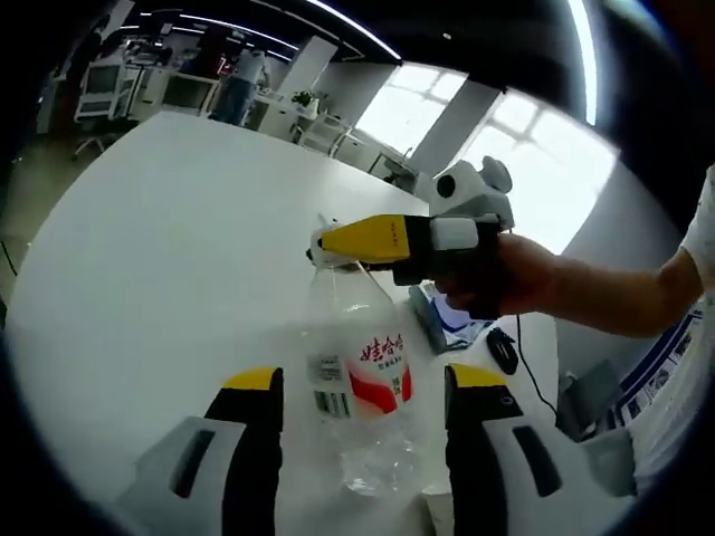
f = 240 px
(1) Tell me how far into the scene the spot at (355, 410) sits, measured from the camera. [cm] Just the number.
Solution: 11.9
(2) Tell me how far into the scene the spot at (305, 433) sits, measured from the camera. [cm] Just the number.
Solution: 13.4
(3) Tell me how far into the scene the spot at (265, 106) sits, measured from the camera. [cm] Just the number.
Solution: 223.3
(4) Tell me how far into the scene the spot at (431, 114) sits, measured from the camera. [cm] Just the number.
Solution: 294.5
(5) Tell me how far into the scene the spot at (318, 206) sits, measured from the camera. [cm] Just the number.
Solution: 45.5
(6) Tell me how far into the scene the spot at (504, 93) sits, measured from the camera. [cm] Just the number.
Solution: 209.4
